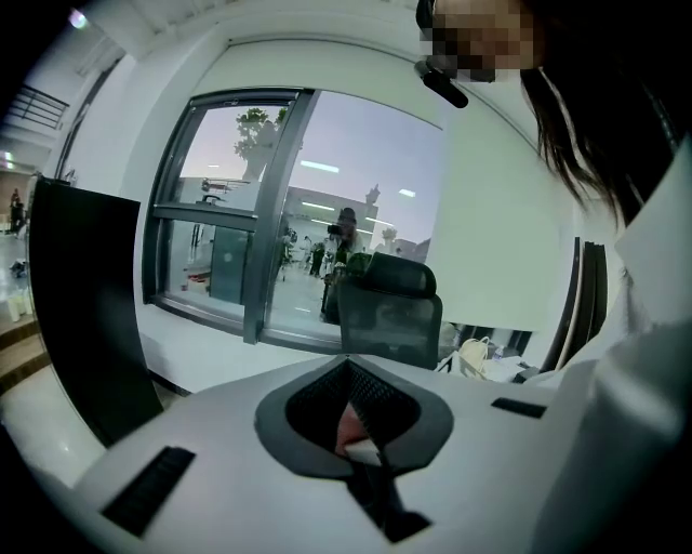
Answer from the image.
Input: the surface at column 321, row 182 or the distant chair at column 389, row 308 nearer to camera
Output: the distant chair at column 389, row 308
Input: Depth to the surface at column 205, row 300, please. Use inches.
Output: about 36.8 inches
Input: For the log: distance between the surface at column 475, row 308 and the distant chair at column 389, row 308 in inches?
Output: about 27.2 inches
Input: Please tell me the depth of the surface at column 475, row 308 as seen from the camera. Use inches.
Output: about 35.2 inches
